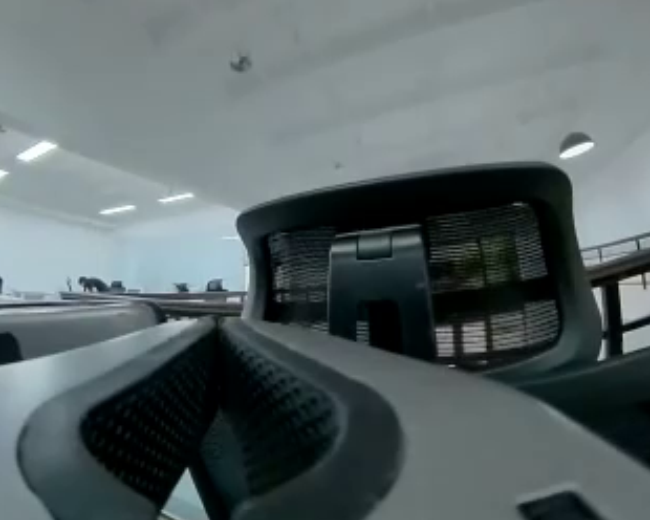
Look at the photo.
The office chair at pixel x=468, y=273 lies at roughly 250 mm from the camera.
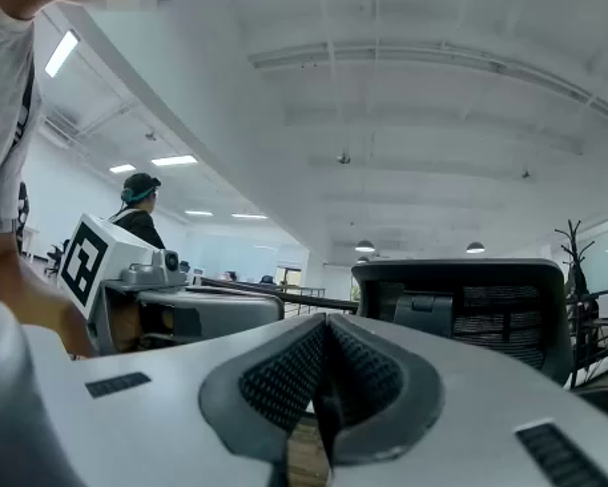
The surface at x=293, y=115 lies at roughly 3464 mm from the camera.
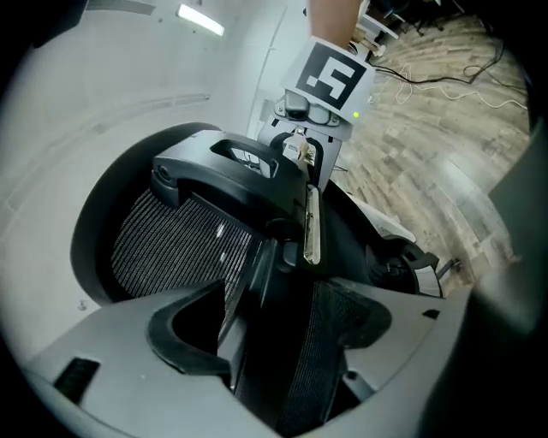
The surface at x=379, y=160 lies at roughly 1372 mm from the camera.
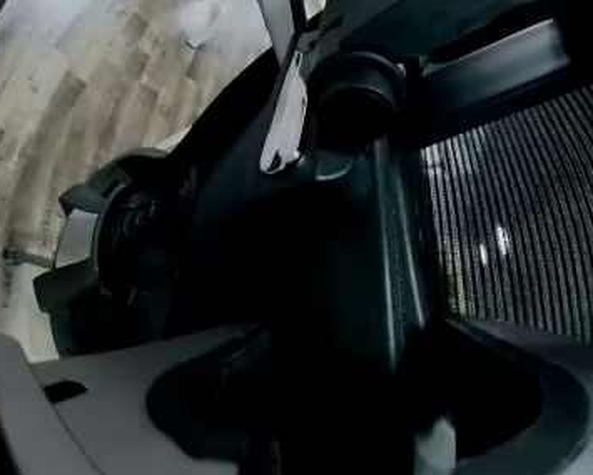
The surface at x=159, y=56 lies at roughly 1258 mm from the camera.
